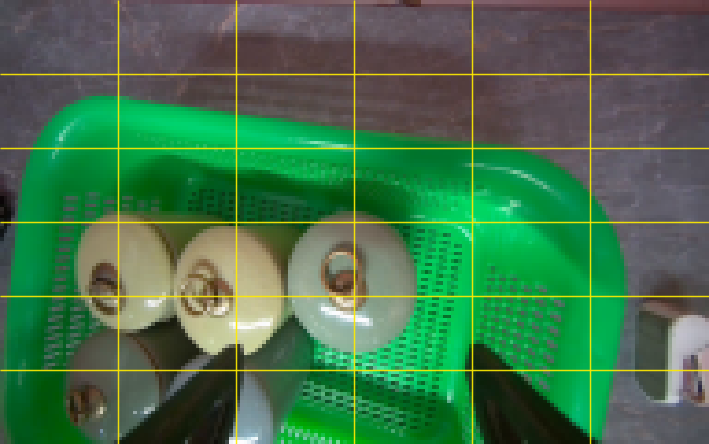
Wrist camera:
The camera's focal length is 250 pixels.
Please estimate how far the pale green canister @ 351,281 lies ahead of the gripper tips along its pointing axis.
5.0 cm.

